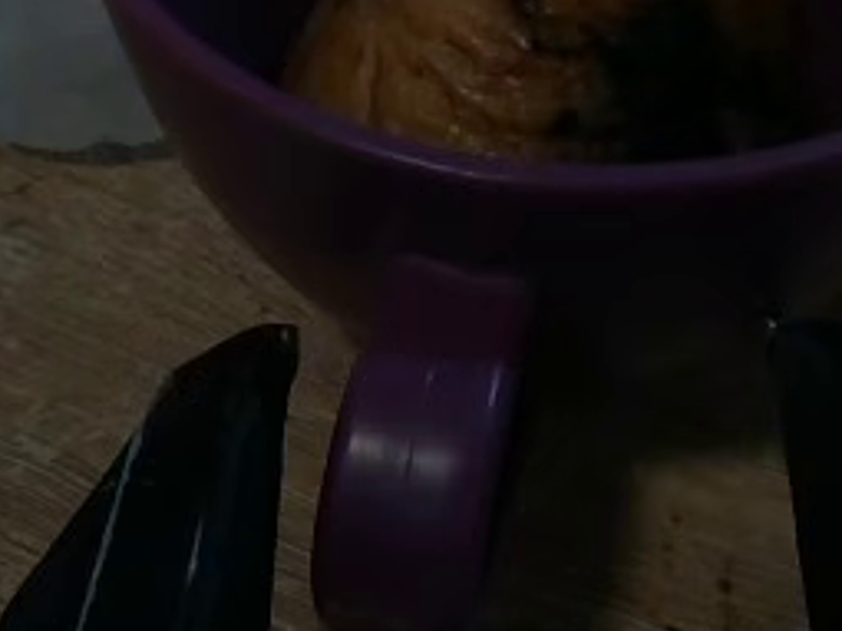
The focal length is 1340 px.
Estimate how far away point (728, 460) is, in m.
0.162
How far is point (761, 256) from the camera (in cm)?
10.9
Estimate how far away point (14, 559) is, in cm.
15.3
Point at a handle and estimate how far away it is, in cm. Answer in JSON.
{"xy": [414, 480], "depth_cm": 10.0}
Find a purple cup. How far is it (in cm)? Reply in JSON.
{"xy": [414, 226], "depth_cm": 10.6}
